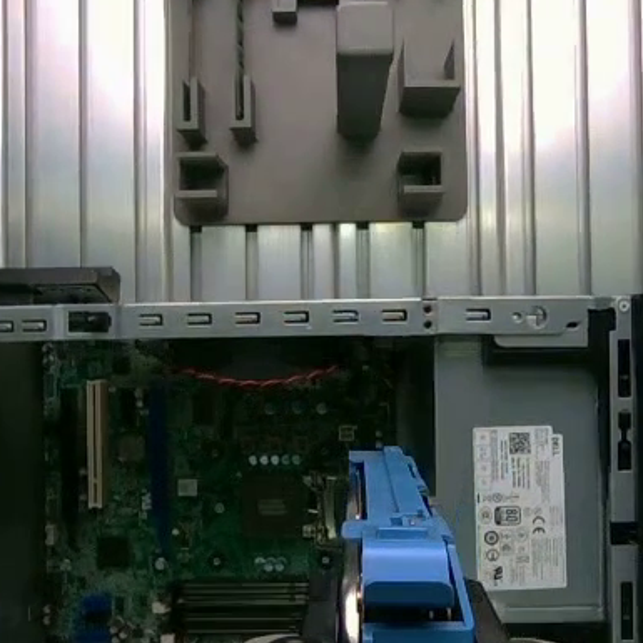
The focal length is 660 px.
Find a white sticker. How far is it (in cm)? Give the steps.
Position in the image: (520, 508)
Edges: (517, 427), (521, 590)
Apparent span = sqrt((521 - 517)^2 + (590 - 427)^2) = 163 px
Actual span ≈ 7.7 cm
Distance = focal length * actual span / apparent span = 660 * 7.7 / 163 = 31.2 cm
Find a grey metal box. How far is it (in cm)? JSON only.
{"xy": [516, 416], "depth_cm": 31.1}
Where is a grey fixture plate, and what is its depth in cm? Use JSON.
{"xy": [318, 89], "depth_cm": 46.2}
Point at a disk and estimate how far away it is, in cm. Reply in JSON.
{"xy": [405, 573], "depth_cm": 12.4}
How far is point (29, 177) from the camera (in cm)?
47.0
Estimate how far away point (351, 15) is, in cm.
32.6
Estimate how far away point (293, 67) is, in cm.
46.1
